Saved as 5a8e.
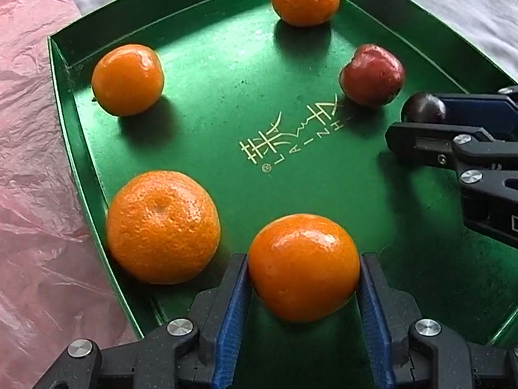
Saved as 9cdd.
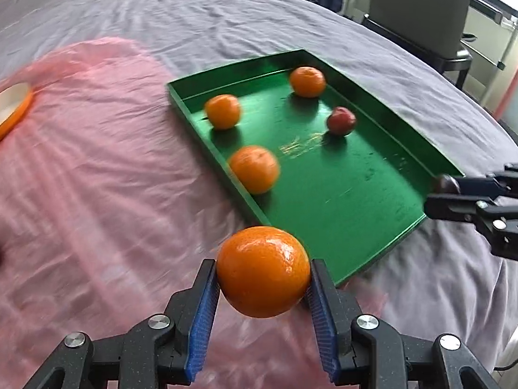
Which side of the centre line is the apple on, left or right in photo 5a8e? Right
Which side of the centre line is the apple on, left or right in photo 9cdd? Right
